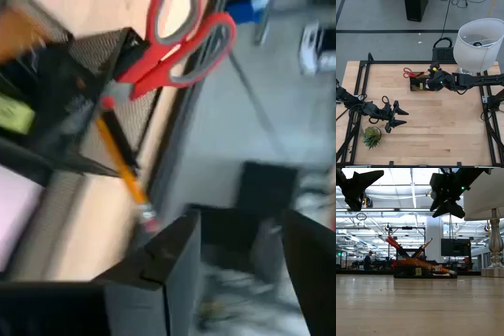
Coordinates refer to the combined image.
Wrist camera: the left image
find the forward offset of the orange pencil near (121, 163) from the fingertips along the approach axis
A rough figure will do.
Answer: 12 cm
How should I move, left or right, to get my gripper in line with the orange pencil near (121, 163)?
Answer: left
